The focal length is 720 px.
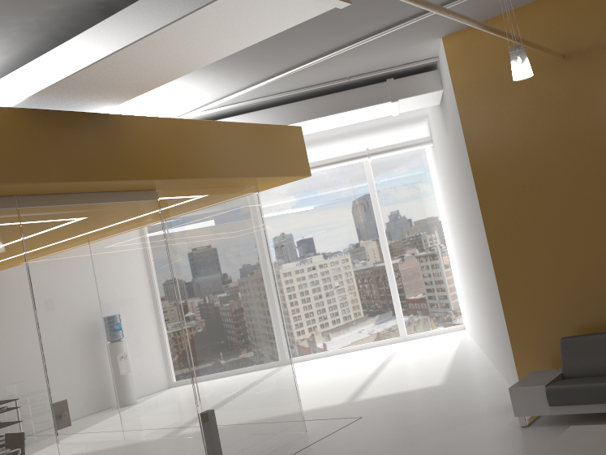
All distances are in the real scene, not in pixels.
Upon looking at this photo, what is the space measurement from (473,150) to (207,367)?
13.3ft

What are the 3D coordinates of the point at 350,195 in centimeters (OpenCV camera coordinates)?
(111, -77, 1692)

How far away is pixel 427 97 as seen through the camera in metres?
10.2

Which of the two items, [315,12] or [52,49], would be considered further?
[52,49]

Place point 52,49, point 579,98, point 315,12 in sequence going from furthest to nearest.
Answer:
point 579,98
point 52,49
point 315,12

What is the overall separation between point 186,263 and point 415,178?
9.38 m

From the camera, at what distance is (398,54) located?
910 centimetres

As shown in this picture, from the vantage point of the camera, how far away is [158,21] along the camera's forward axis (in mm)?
5396

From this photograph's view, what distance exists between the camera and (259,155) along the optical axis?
8977 mm

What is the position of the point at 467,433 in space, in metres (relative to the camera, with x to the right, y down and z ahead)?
(1.76, 2.19, 7.66)

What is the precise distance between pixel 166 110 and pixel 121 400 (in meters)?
3.99

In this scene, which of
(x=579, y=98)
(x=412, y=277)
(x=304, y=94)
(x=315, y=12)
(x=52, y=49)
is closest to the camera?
(x=315, y=12)

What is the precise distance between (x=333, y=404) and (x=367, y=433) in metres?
2.32

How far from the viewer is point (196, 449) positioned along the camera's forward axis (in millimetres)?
7966

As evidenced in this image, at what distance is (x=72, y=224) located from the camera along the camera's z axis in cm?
730

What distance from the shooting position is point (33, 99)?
6.55 meters

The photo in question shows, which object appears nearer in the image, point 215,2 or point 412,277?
point 215,2

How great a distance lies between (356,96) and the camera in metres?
10.0

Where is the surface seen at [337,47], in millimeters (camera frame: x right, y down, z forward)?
(395, -2089, 8287)

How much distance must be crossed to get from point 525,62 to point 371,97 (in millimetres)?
4120

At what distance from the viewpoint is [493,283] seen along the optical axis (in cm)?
887

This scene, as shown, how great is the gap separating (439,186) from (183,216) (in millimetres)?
7691
